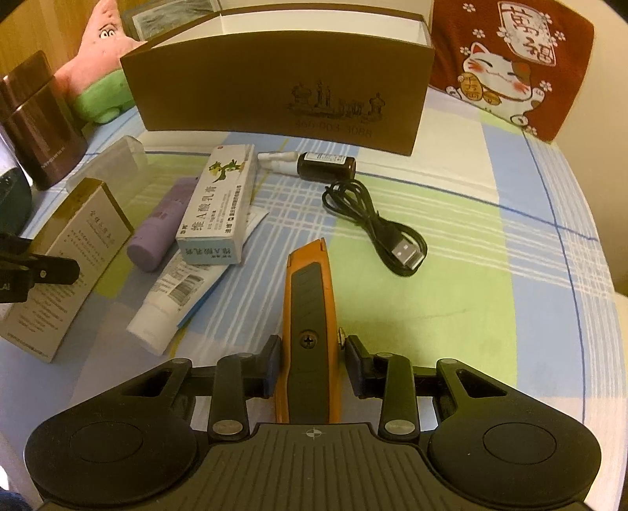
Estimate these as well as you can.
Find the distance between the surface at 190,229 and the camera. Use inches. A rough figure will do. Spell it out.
seven inches
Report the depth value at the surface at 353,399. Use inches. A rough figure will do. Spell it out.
six inches
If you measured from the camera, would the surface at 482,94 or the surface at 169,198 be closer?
the surface at 169,198
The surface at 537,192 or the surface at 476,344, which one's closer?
the surface at 476,344
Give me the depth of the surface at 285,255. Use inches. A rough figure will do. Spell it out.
eight inches
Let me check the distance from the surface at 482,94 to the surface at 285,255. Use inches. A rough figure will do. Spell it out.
fifteen inches
